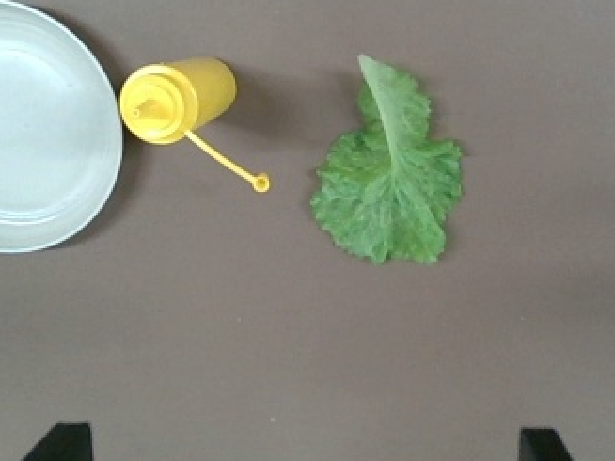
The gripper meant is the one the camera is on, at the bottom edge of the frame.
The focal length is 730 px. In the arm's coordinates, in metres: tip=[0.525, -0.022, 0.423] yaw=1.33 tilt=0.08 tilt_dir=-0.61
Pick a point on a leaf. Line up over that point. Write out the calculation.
Leaf: pixel (390, 172)
Going straight down, the gripper lands at: (356, 154)
Gap right in the image ≈ 0.026 m
Gap up in the image ≈ -0.012 m
Image right, in the arm's axes = (cos(yaw), sin(yaw)) = (cos(1.33), sin(1.33)) = (0.238, 0.971)
Image up, in the arm's axes = (-sin(yaw), cos(yaw)) = (-0.971, 0.238)
Move = gap right * image right + gap up * image up = 0.026 * (0.238, 0.971) + (-0.012) * (-0.971, 0.238) = (0.018, 0.022) m
New position = tip + move = (0.525, -0.022) + (0.018, 0.022) = (0.543, 0.000) m
Distance to move = sqrt(0.018^2 + 0.022^2) = 0.028 m
Already lined up (within 0.02 m)? 0.028 >= 0.02, so no
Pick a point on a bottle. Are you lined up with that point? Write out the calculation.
Bottle: pixel (177, 96)
Going straight down, the gripper lands at: (356, 154)
Gap right in the image ≈ -0.099 m
Gap up in the image ≈ 0.057 m
Image right, in the arm's axes = (cos(yaw), sin(yaw)) = (cos(1.33), sin(1.33)) = (0.238, 0.971)
Image up, in the arm's axes = (-sin(yaw), cos(yaw)) = (-0.971, 0.238)
Move = gap right * image right + gap up * image up = -0.099 * (0.238, 0.971) + 0.057 * (-0.971, 0.238) = (-0.079, -0.083) m
New position = tip + move = (0.525, -0.022) + (-0.079, -0.083) = (0.446, -0.105) m
Distance to move = sqrt((-0.079)^2 + (-0.083)^2) = 0.115 m
Lined up (within 0.02 m)? 0.115 >= 0.02, so no
